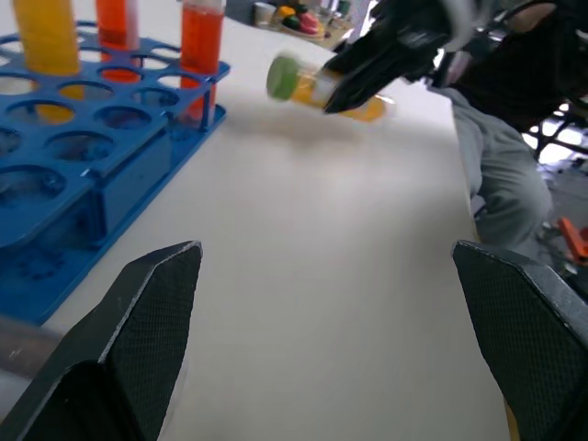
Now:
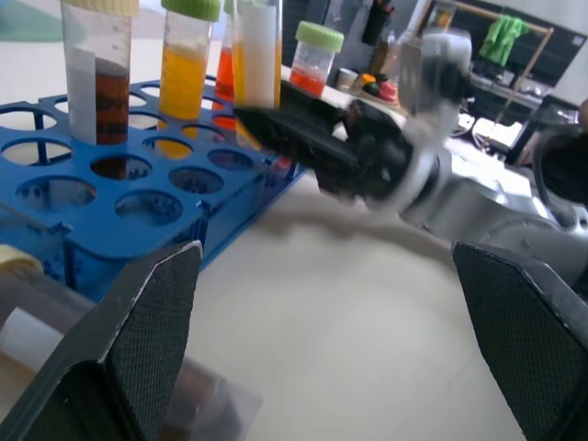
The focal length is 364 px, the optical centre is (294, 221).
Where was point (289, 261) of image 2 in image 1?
[211, 219]
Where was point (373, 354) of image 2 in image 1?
[308, 299]
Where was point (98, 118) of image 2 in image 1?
out of view
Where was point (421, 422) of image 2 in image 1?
[360, 356]
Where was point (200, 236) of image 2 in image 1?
[97, 210]
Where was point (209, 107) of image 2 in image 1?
[94, 59]
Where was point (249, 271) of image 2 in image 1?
[167, 237]
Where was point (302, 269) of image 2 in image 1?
[226, 225]
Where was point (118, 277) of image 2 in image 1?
on the gripper
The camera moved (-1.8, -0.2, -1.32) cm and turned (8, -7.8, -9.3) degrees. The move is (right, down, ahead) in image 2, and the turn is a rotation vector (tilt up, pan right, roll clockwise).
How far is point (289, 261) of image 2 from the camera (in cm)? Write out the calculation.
Match in image 1: (211, 219)
Lens distortion: small
With the camera's turn undone = (211, 219) rotated by (-8, 7.8, 9.3) degrees = (259, 260)
Parallax in x = 259 - 289 = -30 px
Pixels from centre = 259 - 294 = -35 px
Depth = (focal length * move right - pixels from centre * move ahead) / parallax = (364 * (-1.8) - (-35) * (-1.32)) / (-30) = (-655.2 - 46.2) / (-30) = -701.4 / (-30) = 23.4 cm
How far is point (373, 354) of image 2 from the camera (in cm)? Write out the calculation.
Match in image 1: (308, 299)
Lens distortion: small
With the camera's turn undone = (308, 299) rotated by (-8, 7.8, 9.3) degrees = (342, 361)
Parallax in x = 342 - 373 = -31 px
Pixels from centre = 342 - 294 = 48 px
Depth = (focal length * move right - pixels from centre * move ahead) / parallax = (364 * (-1.8) - 48 * (-1.32)) / (-31) = (-655.2 - (-63.36)) / (-31) = -591.84 / (-31) = 19.1 cm
